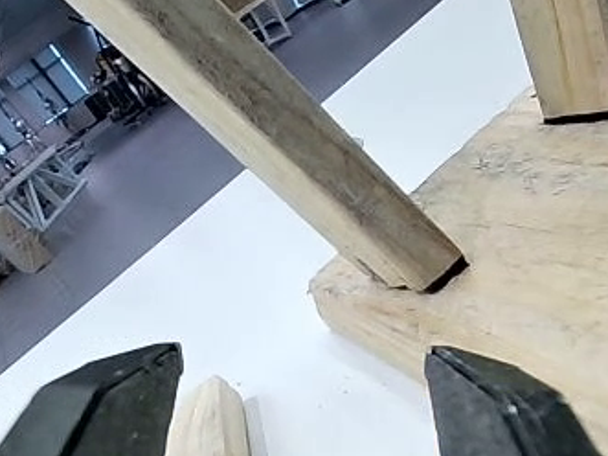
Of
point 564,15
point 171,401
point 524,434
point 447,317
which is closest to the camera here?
point 524,434

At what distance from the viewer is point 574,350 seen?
12.1 cm

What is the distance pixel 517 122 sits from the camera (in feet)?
0.779

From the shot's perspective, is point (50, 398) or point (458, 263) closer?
point (50, 398)

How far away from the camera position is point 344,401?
0.619 ft

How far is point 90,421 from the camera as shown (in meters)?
0.065

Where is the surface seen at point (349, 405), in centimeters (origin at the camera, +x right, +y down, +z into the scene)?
(1.6, 6.1, 18.6)

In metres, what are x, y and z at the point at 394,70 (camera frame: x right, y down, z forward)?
(0.076, -0.129, 0.500)

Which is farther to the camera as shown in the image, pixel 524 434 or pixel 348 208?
pixel 348 208

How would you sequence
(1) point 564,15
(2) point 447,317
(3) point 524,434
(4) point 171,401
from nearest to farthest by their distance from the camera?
(3) point 524,434
(4) point 171,401
(2) point 447,317
(1) point 564,15

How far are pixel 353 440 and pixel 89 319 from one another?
0.309 meters

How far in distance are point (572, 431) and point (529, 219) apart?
4.75 inches

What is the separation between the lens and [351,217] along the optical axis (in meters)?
0.162

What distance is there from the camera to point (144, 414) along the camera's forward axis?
81 mm

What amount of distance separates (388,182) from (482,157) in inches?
3.21

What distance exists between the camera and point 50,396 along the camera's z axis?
7.1 cm

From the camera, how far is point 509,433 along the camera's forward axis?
2.46 inches

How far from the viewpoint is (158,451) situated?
0.284 ft

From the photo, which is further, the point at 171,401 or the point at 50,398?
the point at 171,401

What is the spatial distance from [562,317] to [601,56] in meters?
0.102

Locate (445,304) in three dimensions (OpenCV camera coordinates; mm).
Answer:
(42, 22, 161)

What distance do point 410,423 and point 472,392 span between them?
0.098 meters

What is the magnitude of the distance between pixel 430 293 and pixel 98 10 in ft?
0.381
